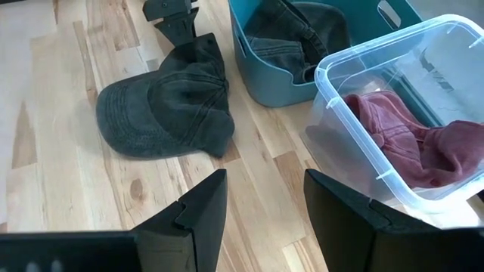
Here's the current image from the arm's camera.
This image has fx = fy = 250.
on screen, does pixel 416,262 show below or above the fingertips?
Pixel 416,262 appears below the fingertips in the image.
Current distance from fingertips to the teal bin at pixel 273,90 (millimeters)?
Approximately 260mm.
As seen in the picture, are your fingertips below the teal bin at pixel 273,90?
Yes.
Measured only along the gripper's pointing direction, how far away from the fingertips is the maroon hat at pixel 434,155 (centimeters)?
Approximately 14.5cm.
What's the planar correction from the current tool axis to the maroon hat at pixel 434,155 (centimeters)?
It's 19.3cm to the right and 5.6cm down in the gripper's frame.
